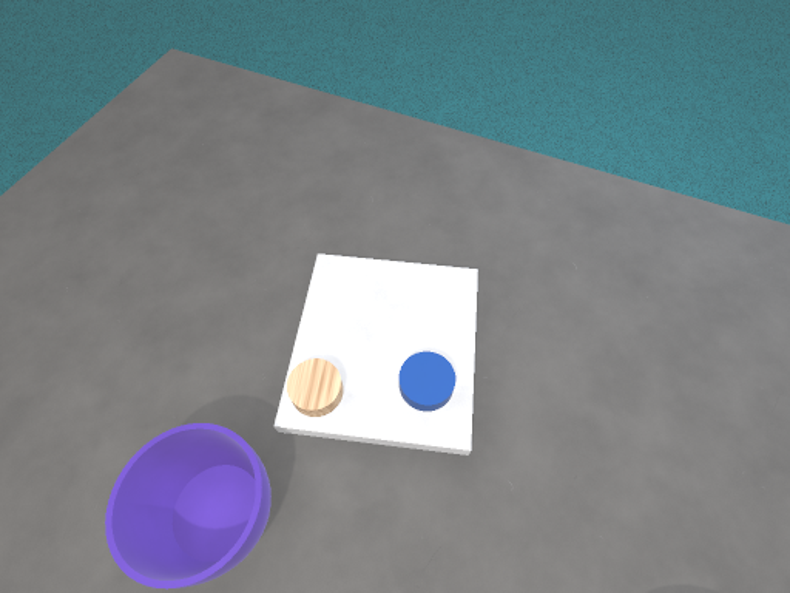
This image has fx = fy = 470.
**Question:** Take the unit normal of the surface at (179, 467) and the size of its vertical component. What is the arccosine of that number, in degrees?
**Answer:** 74

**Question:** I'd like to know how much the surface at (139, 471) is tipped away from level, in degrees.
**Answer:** 87

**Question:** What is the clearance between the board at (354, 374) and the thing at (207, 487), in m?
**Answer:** 0.030

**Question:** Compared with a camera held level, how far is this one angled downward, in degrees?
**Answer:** 59

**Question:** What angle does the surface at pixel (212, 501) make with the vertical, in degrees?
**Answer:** 90

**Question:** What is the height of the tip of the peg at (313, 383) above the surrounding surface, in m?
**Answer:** 0.020

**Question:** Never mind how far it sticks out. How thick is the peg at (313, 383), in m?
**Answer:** 0.047

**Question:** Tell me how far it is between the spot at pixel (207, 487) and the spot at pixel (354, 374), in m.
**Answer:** 0.154

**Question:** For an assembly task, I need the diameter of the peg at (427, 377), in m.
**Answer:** 0.050

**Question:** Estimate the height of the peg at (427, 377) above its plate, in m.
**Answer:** 0.018

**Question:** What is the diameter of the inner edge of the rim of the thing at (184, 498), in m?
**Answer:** 0.098

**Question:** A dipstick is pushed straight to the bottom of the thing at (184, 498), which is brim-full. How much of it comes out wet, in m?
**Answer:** 0.069

